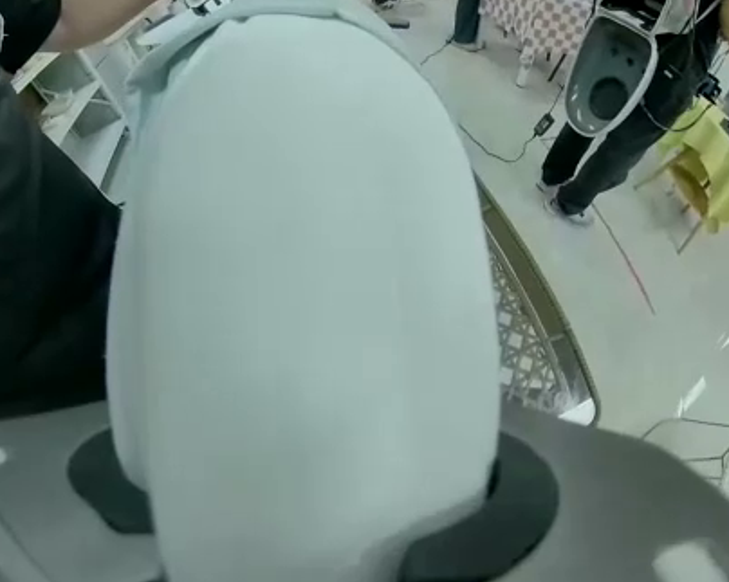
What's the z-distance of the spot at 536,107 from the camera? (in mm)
1720 millimeters
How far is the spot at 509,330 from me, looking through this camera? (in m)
0.476 meters
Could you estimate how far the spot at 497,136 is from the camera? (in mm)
1586 millimeters
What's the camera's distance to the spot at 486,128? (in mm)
1609 millimeters
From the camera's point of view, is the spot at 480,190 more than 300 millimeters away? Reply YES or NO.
YES
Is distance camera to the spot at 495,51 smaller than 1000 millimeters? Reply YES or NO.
NO
